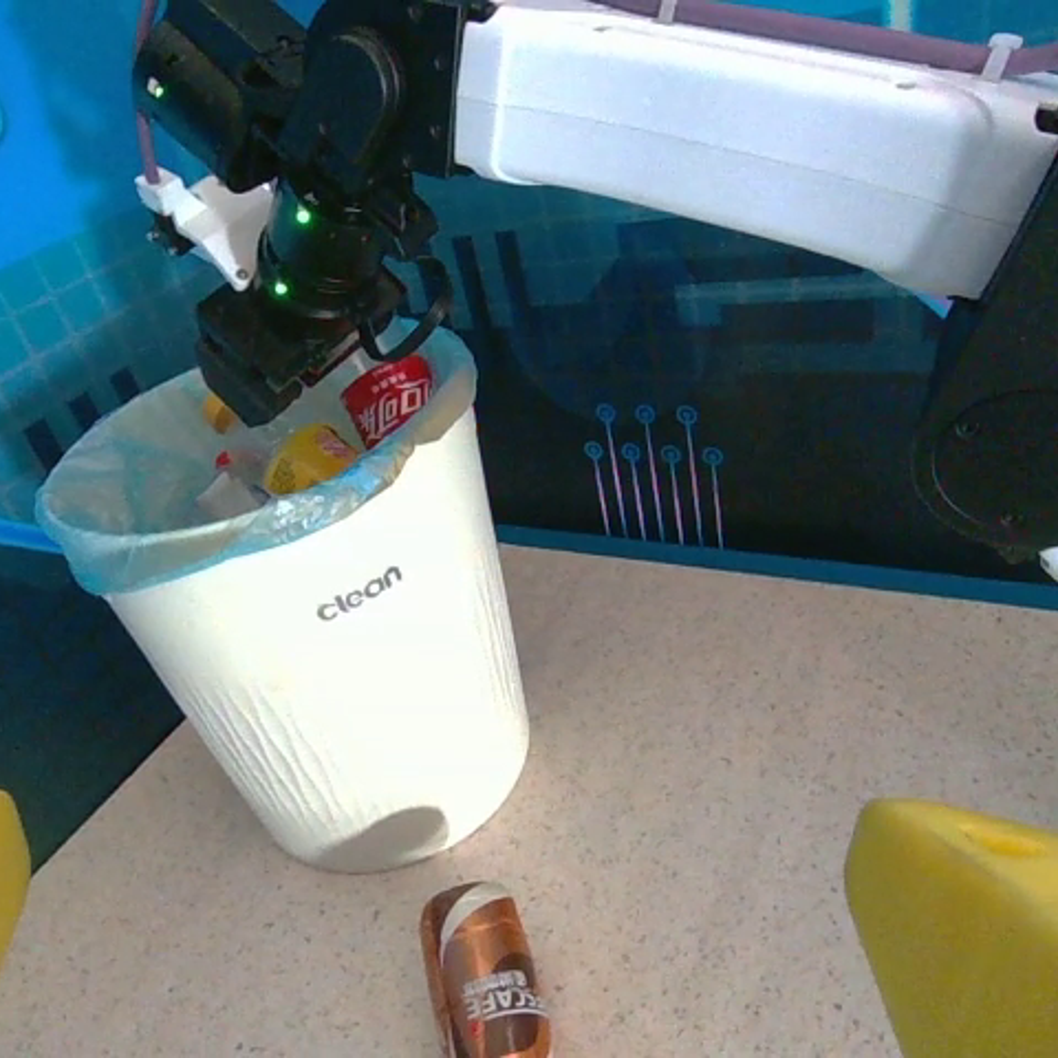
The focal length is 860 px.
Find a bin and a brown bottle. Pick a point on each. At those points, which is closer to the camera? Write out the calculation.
Bin: at (292, 710), depth ~ 48.2 cm
Brown bottle: at (483, 988), depth ~ 43.3 cm
Comparison: 43.3 < 48.2
Answer: brown bottle
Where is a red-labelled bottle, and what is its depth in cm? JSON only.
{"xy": [389, 402], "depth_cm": 52.7}
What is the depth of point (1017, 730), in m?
0.535
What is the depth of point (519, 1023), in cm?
42.1
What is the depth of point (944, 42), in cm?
26.9
